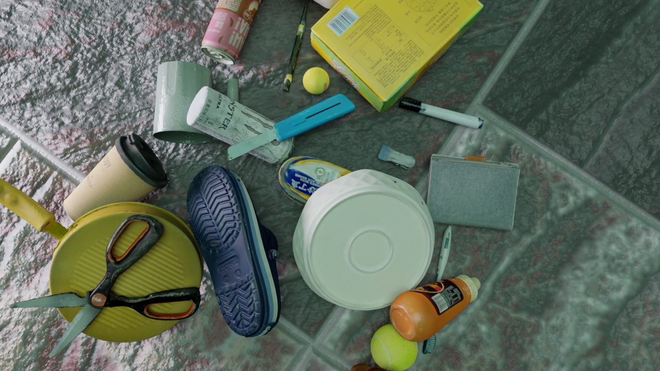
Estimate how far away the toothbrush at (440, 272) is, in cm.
69.8
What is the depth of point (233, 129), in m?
0.639
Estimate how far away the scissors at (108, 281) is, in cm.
61.7
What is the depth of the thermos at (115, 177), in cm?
68.3
